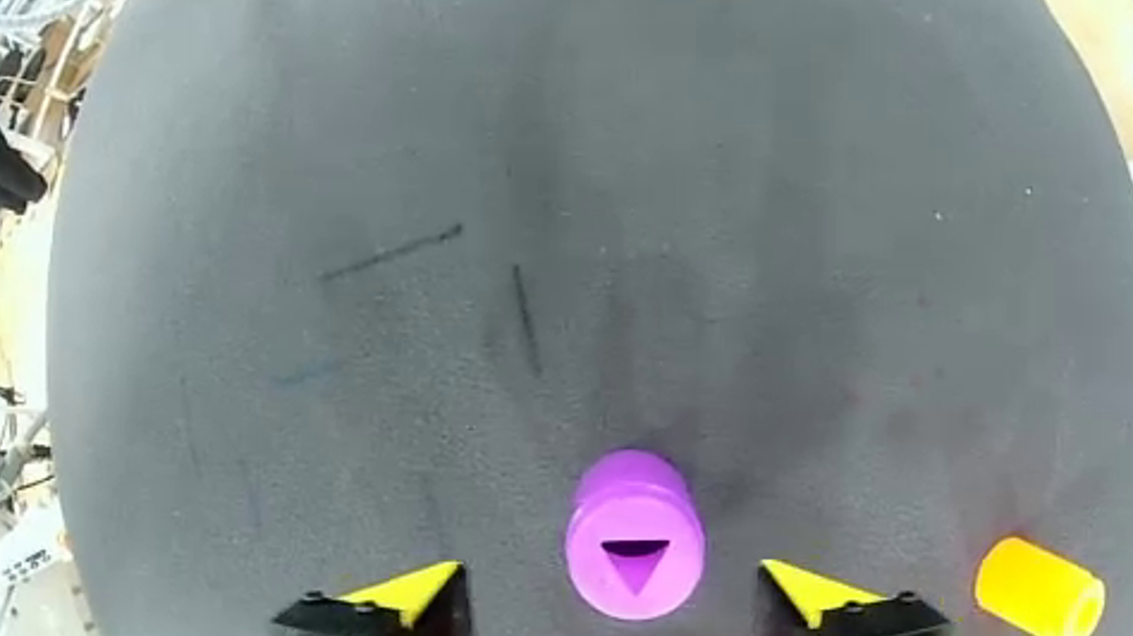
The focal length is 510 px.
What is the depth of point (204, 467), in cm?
15.7
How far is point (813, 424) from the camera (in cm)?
15.5
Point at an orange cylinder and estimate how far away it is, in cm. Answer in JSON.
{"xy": [1040, 589], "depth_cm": 12.4}
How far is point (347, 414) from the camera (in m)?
0.156
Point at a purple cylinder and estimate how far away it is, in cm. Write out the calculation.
Pixel: (637, 531)
Edge pixels: (567, 535), (703, 535)
Size in pixels = 703 - 567 = 136 px
Physical size: about 2.9 cm
Distance from the camera = focal length * physical size / size in pixels = 510 * 2.9 / 136 = 10.9 cm
